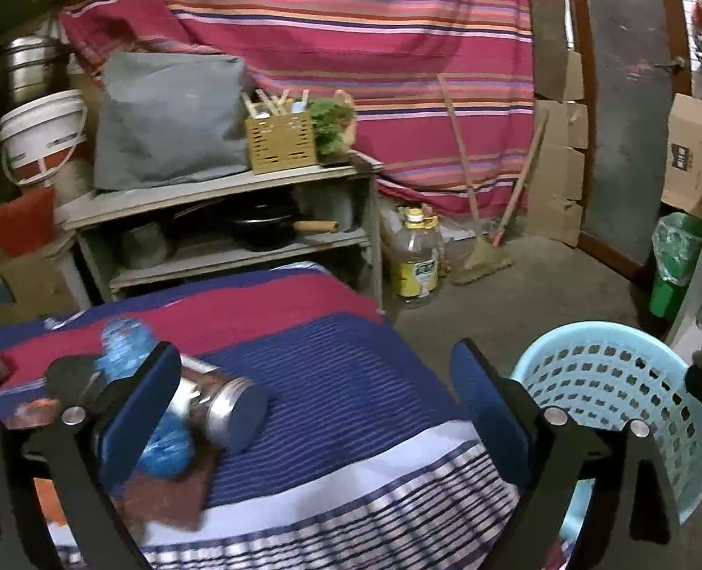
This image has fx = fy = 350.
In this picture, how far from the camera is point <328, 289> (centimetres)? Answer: 42.5 centimetres
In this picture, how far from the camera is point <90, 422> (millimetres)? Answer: 61 millimetres
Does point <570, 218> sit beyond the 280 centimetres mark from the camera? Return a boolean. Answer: False
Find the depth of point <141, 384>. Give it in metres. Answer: 0.081 metres
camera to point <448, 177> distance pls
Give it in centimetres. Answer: 132.1 centimetres
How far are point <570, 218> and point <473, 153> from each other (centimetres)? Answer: 63.8 centimetres
